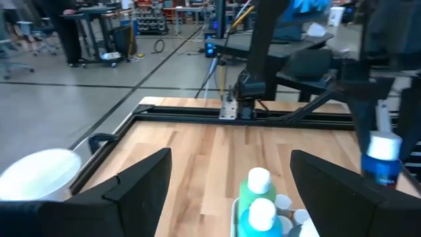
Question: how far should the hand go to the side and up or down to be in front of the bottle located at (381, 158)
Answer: 15 centimetres right, then 5 centimetres down

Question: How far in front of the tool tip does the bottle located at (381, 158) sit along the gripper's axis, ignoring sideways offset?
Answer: 8 centimetres

